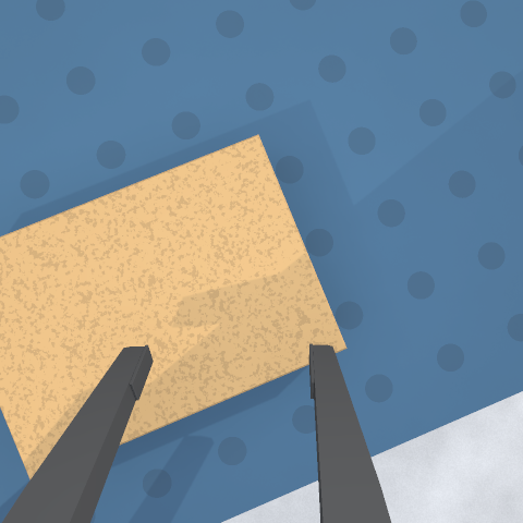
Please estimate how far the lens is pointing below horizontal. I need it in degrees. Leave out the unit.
87
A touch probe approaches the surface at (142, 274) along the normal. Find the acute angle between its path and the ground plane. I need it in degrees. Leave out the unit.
90
